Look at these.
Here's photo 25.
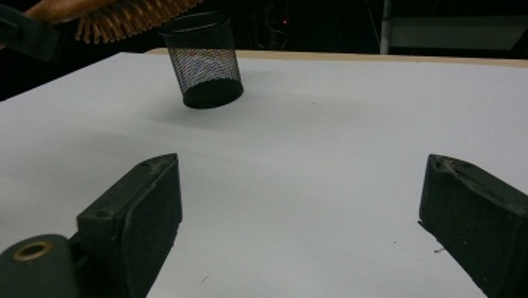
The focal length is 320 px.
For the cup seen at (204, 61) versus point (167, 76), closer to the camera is the cup seen at (204, 61).
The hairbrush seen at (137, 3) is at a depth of twenty-one centimetres.
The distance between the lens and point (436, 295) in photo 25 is seventeen centimetres.
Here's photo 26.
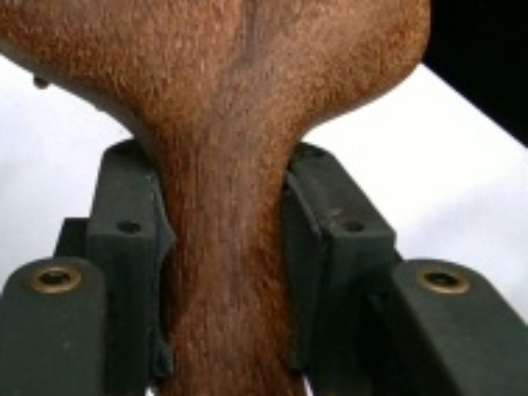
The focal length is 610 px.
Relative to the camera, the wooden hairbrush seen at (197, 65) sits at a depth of eight centimetres.
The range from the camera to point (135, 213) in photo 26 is eight centimetres.
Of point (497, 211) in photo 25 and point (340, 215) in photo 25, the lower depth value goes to point (497, 211) in photo 25.
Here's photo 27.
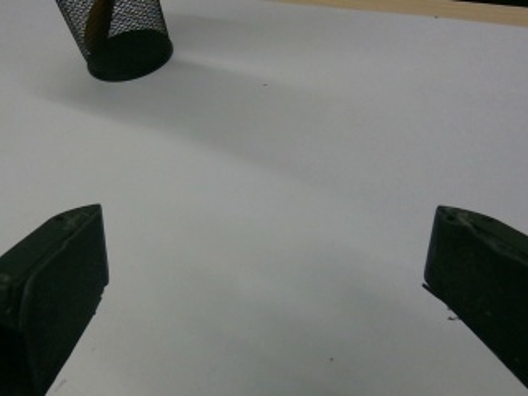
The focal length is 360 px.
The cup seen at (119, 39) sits twenty-eight centimetres from the camera.
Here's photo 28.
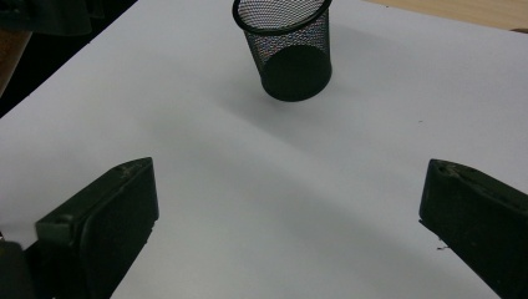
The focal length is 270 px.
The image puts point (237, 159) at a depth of twenty-nine centimetres.
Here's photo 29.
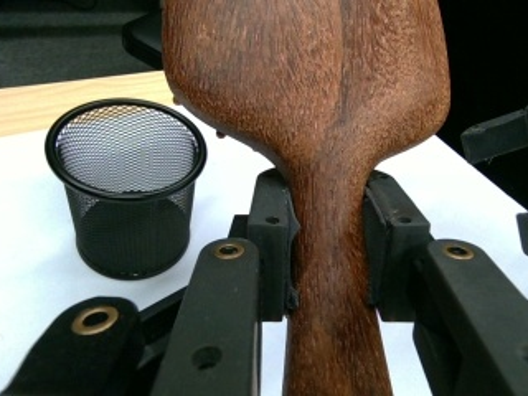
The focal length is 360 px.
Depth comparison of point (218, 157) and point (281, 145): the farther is point (218, 157).
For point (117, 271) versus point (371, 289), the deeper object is point (117, 271).
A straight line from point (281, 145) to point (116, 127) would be twenty centimetres long.
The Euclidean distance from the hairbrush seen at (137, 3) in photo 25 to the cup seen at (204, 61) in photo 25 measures sixteen centimetres.
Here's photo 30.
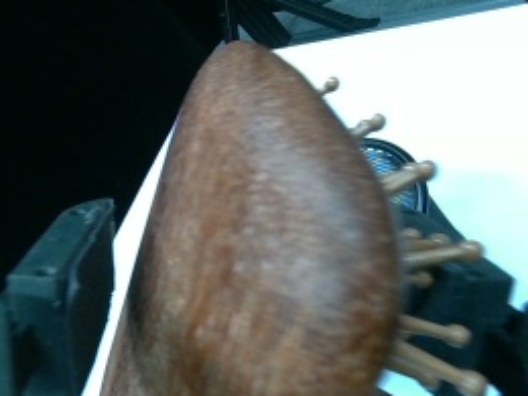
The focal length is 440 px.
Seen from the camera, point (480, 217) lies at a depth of thirty centimetres.
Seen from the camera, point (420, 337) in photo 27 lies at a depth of sixteen centimetres.
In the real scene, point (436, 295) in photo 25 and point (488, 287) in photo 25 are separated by twelve centimetres, point to point.
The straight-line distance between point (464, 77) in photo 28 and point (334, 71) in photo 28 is thirteen centimetres.
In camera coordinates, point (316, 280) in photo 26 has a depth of seven centimetres.
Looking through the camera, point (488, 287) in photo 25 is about seven centimetres away.
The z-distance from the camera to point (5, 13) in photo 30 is one hundred two centimetres.
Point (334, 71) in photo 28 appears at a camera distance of thirty-one centimetres.
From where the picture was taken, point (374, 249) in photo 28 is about twenty-two centimetres away.
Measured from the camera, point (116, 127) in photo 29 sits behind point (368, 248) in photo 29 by seventeen centimetres.
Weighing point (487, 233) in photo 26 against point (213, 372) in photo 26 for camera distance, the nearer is point (213, 372) in photo 26.
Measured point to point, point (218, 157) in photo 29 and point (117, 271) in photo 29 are sixteen centimetres apart.
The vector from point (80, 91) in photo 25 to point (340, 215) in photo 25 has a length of forty-eight centimetres.
